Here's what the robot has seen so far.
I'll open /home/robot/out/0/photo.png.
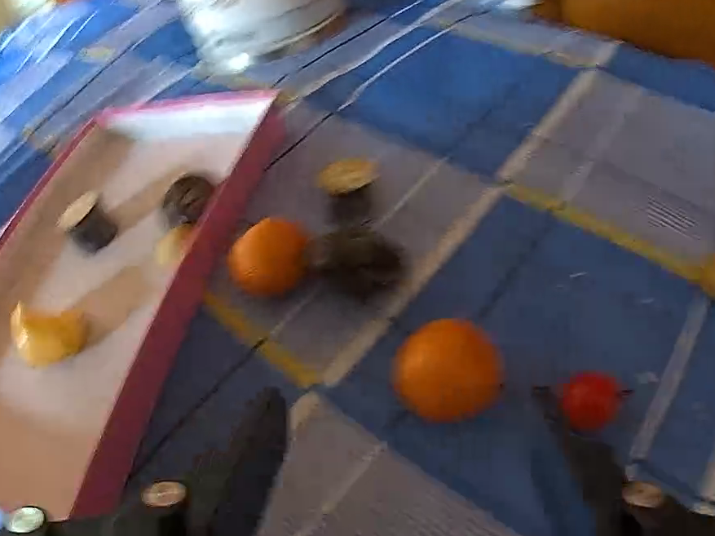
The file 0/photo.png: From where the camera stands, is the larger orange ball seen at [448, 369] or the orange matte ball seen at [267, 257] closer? larger orange ball
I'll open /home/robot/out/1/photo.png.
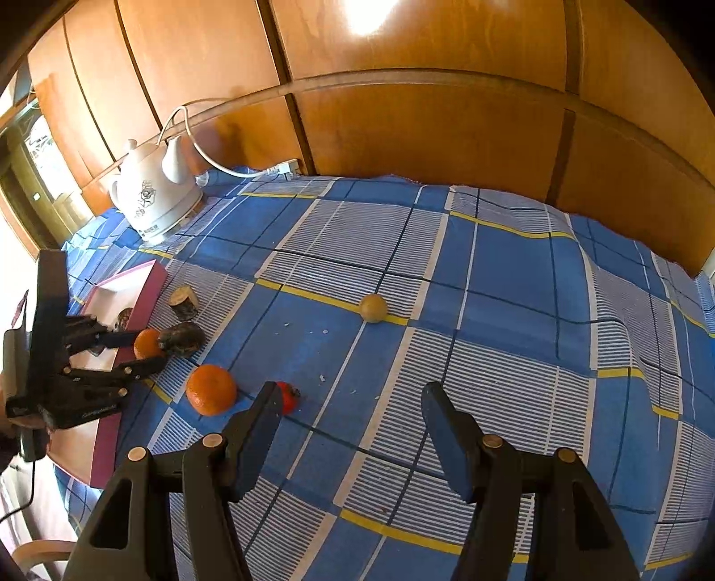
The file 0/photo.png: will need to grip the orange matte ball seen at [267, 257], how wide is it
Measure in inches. 1.7
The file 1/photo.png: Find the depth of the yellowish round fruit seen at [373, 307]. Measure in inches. 8.7
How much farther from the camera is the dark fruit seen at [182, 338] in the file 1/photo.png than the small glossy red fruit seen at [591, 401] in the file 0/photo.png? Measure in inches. 1.2
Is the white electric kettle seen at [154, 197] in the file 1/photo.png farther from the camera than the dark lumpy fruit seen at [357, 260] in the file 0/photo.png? yes
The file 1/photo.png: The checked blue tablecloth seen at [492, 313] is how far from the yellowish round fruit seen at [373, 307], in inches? 4.1
